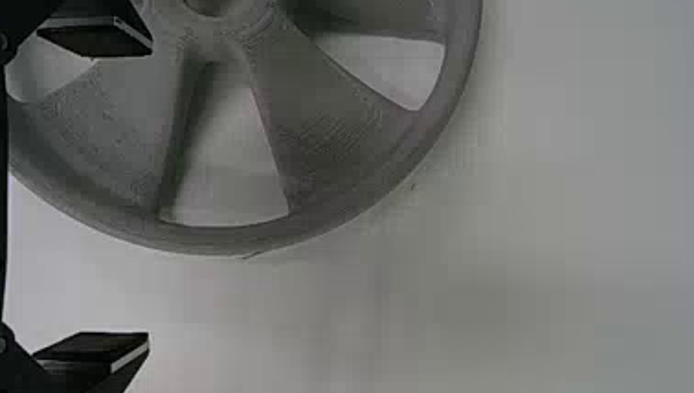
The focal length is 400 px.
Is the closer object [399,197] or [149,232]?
[149,232]

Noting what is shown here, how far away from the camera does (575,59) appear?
0.884 feet

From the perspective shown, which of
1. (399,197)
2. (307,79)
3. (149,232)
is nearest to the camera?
(149,232)

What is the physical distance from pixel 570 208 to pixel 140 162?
0.27 m

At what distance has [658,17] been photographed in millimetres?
273

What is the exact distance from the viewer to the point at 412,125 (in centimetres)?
22.6

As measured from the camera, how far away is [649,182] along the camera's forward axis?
270 millimetres

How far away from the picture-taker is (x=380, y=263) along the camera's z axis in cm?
25.7

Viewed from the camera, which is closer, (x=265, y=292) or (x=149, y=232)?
(x=149, y=232)

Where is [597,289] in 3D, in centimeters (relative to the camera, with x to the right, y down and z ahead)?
(16.7, 6.2, 26.6)

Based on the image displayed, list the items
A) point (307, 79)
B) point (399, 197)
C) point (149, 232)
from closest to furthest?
point (149, 232) → point (307, 79) → point (399, 197)

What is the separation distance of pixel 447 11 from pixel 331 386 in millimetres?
241

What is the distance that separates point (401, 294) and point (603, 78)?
0.659ft

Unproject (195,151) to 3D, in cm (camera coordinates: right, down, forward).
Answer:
(-9.6, -2.8, 24.8)

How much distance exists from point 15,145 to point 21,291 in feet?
0.34

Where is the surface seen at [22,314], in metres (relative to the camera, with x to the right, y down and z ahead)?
(-0.203, 0.074, 0.242)

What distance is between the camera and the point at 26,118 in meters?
0.21

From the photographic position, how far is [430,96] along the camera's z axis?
0.734 feet

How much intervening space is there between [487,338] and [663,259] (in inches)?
5.23

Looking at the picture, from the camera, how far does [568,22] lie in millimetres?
270

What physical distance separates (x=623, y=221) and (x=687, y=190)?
0.05m

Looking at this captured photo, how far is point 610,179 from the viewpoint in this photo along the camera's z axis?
268 mm

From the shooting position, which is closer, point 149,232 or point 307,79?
point 149,232
